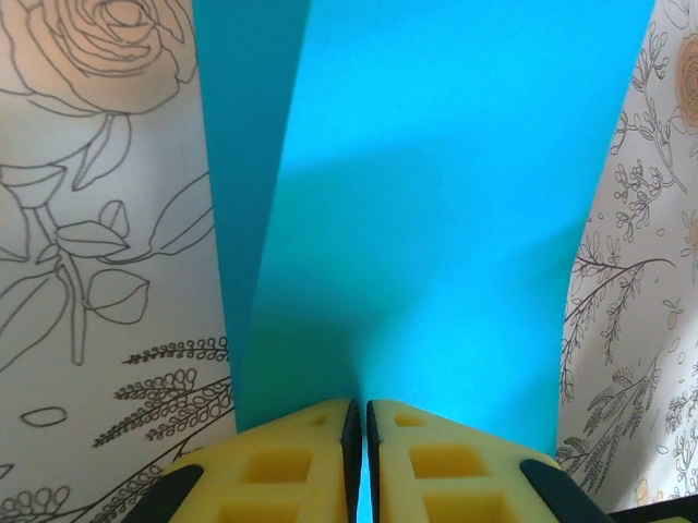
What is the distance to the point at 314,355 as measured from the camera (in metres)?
0.088

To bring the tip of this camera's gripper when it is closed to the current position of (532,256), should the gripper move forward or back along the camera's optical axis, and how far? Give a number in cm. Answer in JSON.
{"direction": "forward", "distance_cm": 2.5}

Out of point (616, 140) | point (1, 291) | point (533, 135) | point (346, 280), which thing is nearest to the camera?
point (1, 291)

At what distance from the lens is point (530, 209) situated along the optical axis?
0.116m

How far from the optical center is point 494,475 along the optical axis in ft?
0.195

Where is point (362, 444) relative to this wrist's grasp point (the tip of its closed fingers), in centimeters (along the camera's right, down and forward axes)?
(0.0, 0.7, 0.2)

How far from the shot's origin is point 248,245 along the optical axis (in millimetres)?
79

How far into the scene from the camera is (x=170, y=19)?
7.0 cm

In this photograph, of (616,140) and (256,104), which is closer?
(256,104)

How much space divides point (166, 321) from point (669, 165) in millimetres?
197

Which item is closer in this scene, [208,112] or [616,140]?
[208,112]

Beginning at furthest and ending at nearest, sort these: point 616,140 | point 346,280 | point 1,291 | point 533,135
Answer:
point 616,140 → point 533,135 → point 346,280 → point 1,291

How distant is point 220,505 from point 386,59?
0.285 feet

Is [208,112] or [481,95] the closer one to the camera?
[208,112]

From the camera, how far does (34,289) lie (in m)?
0.062

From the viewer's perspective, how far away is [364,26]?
8.8 cm

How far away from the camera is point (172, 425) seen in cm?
7.4

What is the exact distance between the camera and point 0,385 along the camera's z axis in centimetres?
6.1

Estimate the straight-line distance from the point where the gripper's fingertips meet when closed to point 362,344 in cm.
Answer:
1.6

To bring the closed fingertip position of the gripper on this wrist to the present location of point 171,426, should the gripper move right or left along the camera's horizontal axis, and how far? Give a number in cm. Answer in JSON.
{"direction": "left", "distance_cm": 3.4}

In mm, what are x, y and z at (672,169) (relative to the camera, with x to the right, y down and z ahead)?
(133, -39, 175)

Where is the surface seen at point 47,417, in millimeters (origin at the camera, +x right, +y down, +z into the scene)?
(-47, 24, 64)

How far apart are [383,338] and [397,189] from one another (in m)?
0.034

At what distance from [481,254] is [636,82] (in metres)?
0.105

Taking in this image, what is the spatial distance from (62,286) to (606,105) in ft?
0.500

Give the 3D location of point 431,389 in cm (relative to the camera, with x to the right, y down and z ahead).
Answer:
(1.9, 3.2, 10.5)
